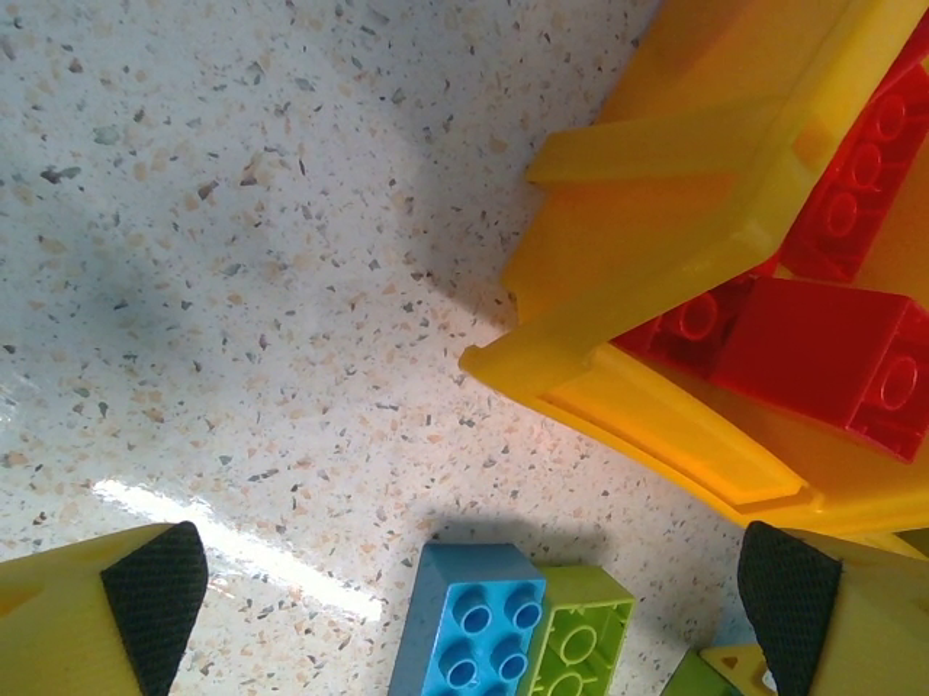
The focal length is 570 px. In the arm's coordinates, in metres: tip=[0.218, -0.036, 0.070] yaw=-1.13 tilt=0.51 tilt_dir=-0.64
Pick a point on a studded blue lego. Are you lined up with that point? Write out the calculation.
Studded blue lego: pixel (475, 605)
Spot straight below the gripper: (368, 428)
Offset right in the image ≈ 0.020 m
Offset up in the image ≈ -0.045 m
Image right, in the arm's axes = (cos(yaw), sin(yaw)) = (cos(-1.13), sin(-1.13)) = (0.427, -0.904)
Image up, in the arm's axes = (-sin(yaw), cos(yaw)) = (0.904, 0.427)
Move = offset right × image right + offset up × image up = 0.020 × (0.427, -0.904) + (-0.045) × (0.904, 0.427) = (-0.032, -0.037) m
Goal = tip + move = (0.218, -0.036) + (-0.032, -0.037) = (0.186, -0.073) m
Length of the move = √((-0.032)² + (-0.037)²) = 0.049 m
Lined up (within 0.02 m)? 0.049 ≥ 0.02, so no
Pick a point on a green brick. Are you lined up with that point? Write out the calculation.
Green brick: pixel (578, 637)
Spot straight below the gripper: (368, 428)
Offset right in the image ≈ 0.057 m
Offset up in the image ≈ -0.073 m
Image right, in the arm's axes = (cos(yaw), sin(yaw)) = (cos(-1.13), sin(-1.13)) = (0.427, -0.904)
Image up, in the arm's axes = (-sin(yaw), cos(yaw)) = (0.904, 0.427)
Move = offset right × image right + offset up × image up = 0.057 × (0.427, -0.904) + (-0.073) × (0.904, 0.427) = (-0.042, -0.083) m
Goal = tip + move = (0.218, -0.036) + (-0.042, -0.083) = (0.176, -0.119) m
Length of the move = √((-0.042)² + (-0.083)²) = 0.093 m
Lined up (within 0.02 m)? 0.093 ≥ 0.02, so no
